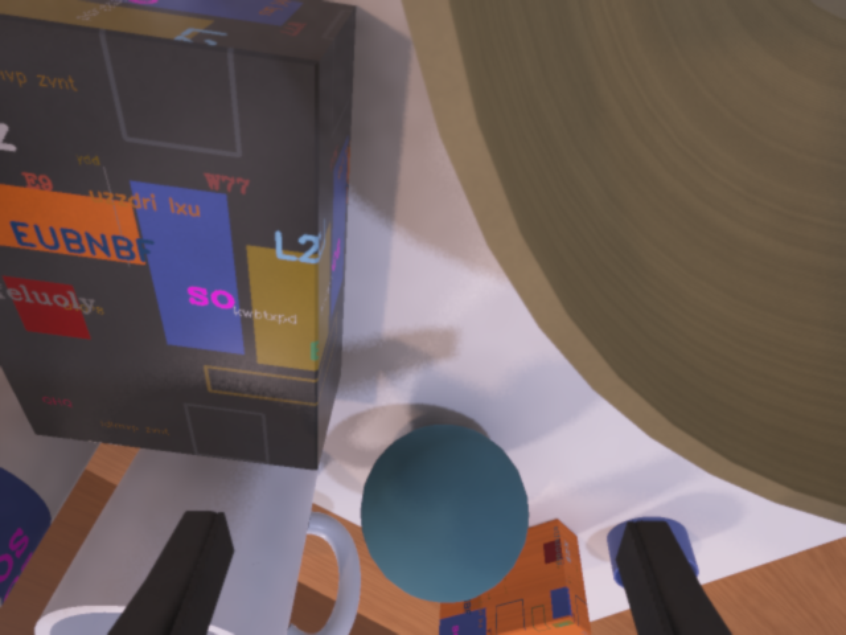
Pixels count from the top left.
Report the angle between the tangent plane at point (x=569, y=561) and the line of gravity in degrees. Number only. 1
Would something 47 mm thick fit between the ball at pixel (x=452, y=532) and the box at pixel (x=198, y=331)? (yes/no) no
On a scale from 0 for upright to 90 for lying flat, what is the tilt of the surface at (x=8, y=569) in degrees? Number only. 0
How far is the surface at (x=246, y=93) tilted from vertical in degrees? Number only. 90
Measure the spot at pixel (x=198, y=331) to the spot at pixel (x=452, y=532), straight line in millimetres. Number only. 107
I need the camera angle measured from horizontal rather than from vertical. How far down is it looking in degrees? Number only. 50
